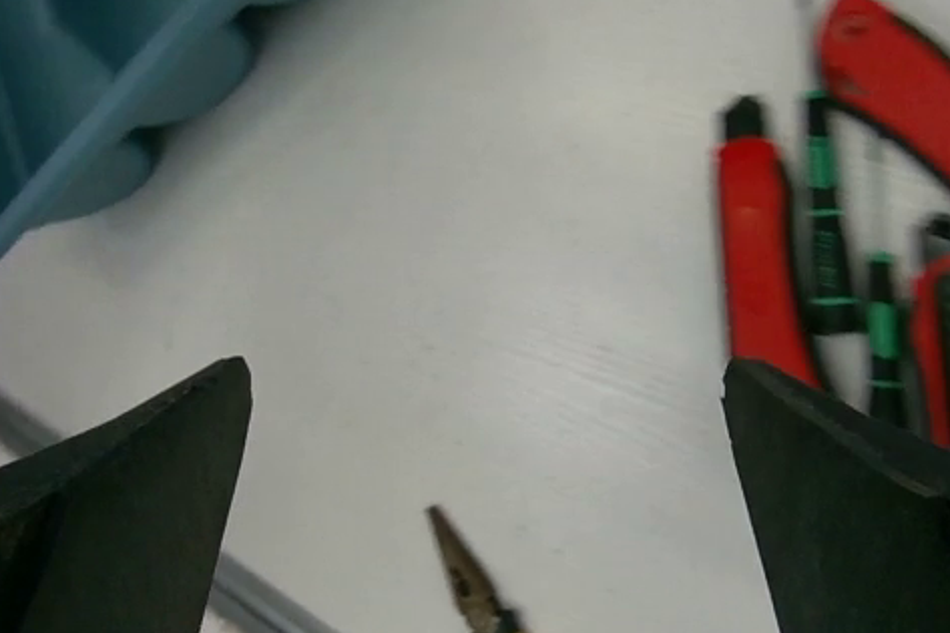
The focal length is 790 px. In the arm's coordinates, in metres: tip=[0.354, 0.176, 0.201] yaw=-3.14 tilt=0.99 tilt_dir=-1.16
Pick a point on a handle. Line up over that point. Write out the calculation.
Handle: at (762, 296)
Where the gripper would land: (743, 326)
Gap right in the picture ~ 0.007 m
Gap up in the picture ~ 0.012 m
Picture right, in the arm's axes = (cos(yaw), sin(yaw)) = (cos(-3.14), sin(-3.14)) = (-1.000, -0.002)
Picture up, in the arm's axes = (-sin(yaw), cos(yaw)) = (0.002, -1.000)
Move = gap right * picture right + gap up * picture up = 0.007 * (-1.000, -0.002) + 0.012 * (0.002, -1.000) = (-0.007, -0.012) m
New position = tip + move = (0.354, 0.176) + (-0.007, -0.012) = (0.347, 0.164) m
Distance to move = sqrt((-0.007)**2 + (-0.012)**2) = 0.014 m
Already lined up (within 0.02 m)? 0.014 < 0.02, so yes
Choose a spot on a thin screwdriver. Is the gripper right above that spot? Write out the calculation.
Thin screwdriver: at (882, 290)
Where the gripper would land: (743, 326)
Gap right in the picture ~ 0.050 m
Gap up in the picture ~ 0.014 m
Picture right, in the arm's axes = (cos(yaw), sin(yaw)) = (cos(-3.14), sin(-3.14)) = (-1.000, -0.002)
Picture up, in the arm's axes = (-sin(yaw), cos(yaw)) = (0.002, -1.000)
Move = gap right * picture right + gap up * picture up = 0.050 * (-1.000, -0.002) + 0.014 * (0.002, -1.000) = (-0.050, -0.014) m
New position = tip + move = (0.354, 0.176) + (-0.050, -0.014) = (0.304, 0.162) m
Distance to move = sqrt((-0.050)**2 + (-0.014)**2) = 0.052 m
Lined up (within 0.02 m)? 0.052 >= 0.02, so no
